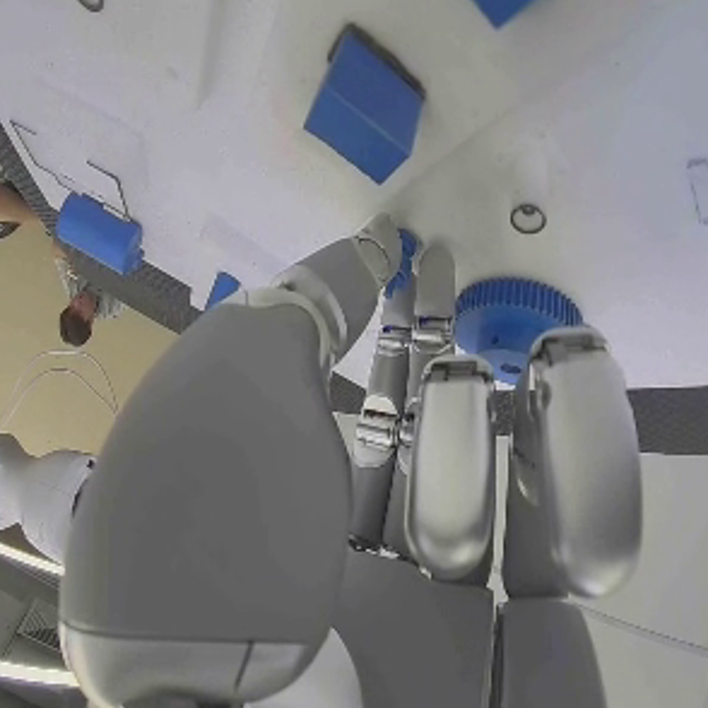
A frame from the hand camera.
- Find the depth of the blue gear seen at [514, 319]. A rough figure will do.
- It's 11 cm away.
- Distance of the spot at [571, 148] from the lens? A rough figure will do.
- Looks like 7 cm.
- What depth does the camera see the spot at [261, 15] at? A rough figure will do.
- That's 6 cm.
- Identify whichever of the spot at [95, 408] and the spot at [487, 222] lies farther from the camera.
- The spot at [95, 408] is further.
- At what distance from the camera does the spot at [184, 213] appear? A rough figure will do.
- The depth is 16 cm.
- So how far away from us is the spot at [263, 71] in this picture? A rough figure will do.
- 7 cm, roughly.
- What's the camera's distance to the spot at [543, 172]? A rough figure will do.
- Roughly 7 cm from the viewpoint.
